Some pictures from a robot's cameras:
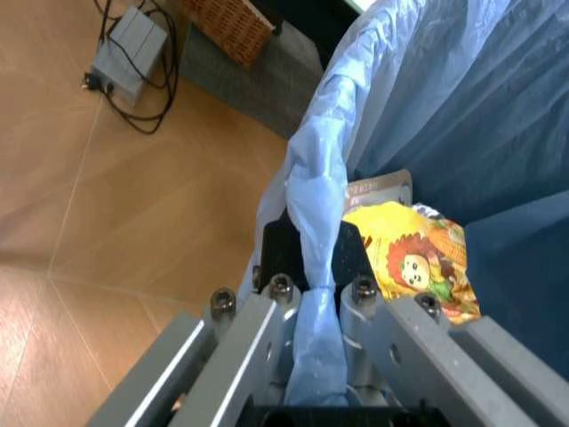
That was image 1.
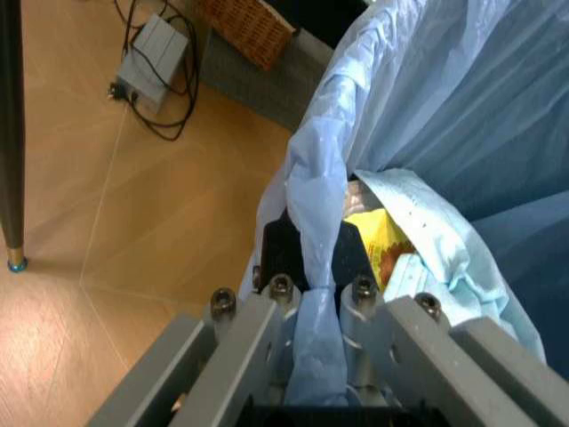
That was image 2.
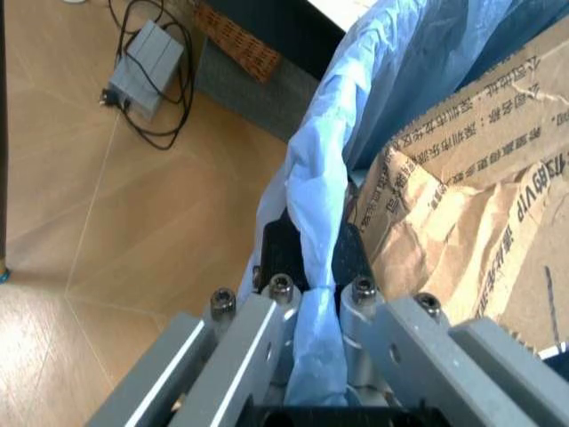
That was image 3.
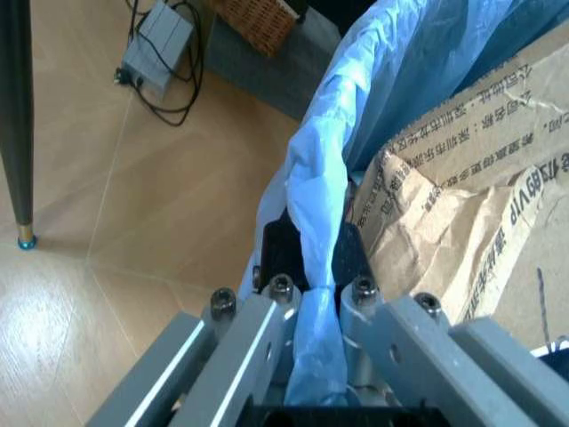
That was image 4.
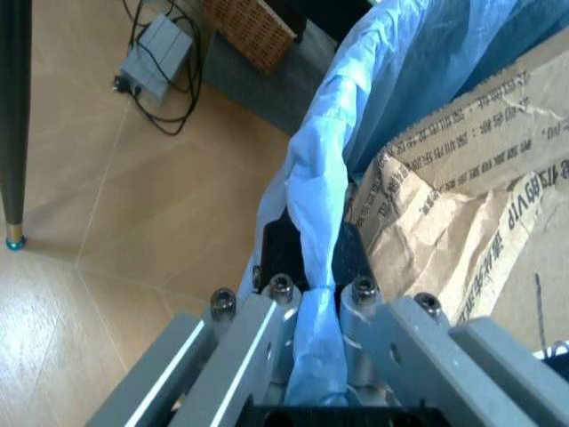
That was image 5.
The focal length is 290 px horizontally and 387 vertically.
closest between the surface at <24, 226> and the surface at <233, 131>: the surface at <24, 226>
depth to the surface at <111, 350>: 69.2 cm
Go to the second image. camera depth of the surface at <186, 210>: 87.4 cm
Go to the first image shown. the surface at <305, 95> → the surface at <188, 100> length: 47.2 cm
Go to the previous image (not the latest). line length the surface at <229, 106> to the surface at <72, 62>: 47.3 cm
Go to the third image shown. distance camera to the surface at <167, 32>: 100.5 cm
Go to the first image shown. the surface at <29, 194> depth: 69.2 cm
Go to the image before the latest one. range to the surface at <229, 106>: 104.8 cm
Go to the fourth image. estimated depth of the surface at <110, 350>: 68.7 cm
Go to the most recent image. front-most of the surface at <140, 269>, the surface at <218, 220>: the surface at <140, 269>
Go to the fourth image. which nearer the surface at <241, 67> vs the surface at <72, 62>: the surface at <72, 62>
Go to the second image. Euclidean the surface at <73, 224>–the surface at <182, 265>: 27.6 cm
